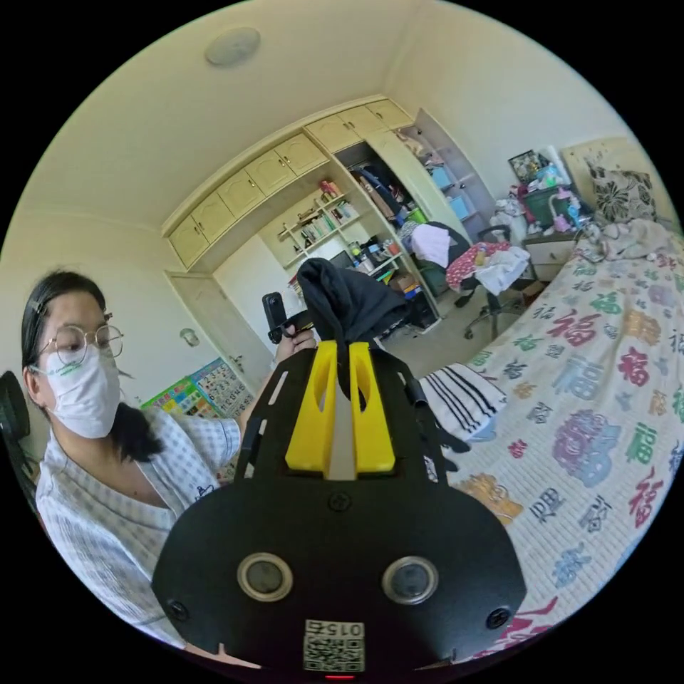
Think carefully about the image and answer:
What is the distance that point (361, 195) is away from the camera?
158.8cm

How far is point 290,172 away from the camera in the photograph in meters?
1.446

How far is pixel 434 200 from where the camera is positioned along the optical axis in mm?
1532

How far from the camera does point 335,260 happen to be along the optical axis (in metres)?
2.054

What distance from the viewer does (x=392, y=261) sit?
1.800m

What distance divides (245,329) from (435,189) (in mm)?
2588

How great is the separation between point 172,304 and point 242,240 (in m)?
1.123

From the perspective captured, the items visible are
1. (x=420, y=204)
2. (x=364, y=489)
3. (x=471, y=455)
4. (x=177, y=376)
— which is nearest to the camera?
(x=364, y=489)

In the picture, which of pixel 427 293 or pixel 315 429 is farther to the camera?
pixel 427 293

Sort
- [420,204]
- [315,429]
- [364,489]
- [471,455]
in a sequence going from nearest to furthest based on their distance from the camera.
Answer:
[364,489]
[315,429]
[471,455]
[420,204]

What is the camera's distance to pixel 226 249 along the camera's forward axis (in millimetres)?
1918

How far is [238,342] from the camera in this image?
1.937m

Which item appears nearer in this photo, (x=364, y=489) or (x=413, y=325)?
(x=364, y=489)

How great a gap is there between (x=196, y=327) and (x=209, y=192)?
142.4cm

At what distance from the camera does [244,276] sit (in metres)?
2.153

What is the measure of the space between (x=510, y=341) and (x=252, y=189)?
2.289 m

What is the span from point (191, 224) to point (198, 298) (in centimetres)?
83.4

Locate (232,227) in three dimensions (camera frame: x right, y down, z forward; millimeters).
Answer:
(-1076, -1189, 1614)

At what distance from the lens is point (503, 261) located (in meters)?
0.862

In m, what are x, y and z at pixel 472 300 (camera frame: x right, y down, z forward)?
(1.387, -0.494, 1.813)

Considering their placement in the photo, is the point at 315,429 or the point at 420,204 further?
the point at 420,204

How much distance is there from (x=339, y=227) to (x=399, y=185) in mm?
800

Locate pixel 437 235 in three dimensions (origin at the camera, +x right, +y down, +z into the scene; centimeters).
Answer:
(70.0, -80.9, 122.2)
